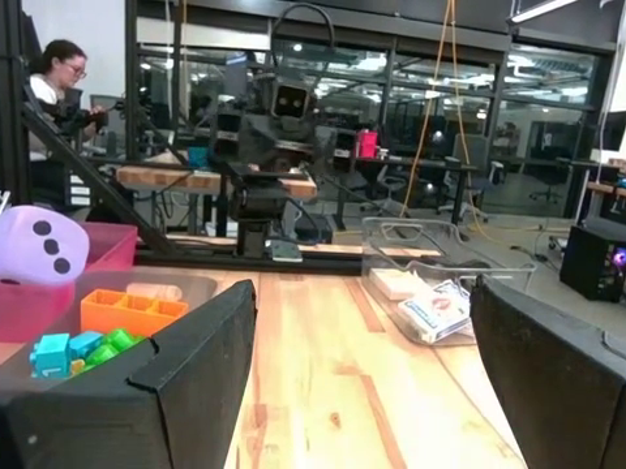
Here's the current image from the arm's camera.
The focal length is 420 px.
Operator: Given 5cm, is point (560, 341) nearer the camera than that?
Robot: no
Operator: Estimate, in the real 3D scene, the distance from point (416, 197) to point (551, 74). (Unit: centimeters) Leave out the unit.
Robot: 199.0
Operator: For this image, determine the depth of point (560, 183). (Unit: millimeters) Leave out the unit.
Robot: 4819
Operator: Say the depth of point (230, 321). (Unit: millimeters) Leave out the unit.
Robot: 85
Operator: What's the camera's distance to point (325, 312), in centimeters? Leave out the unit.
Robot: 59.3
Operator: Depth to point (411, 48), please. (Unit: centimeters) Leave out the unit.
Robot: 431.0
